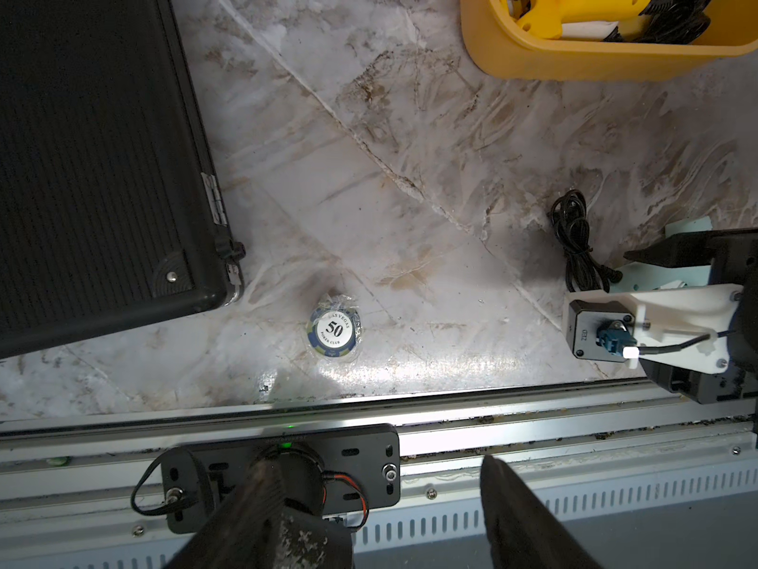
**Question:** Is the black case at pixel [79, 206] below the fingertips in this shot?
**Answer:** No

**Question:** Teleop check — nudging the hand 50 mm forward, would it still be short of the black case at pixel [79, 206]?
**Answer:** Yes

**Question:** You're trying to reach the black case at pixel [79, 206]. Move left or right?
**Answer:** Left

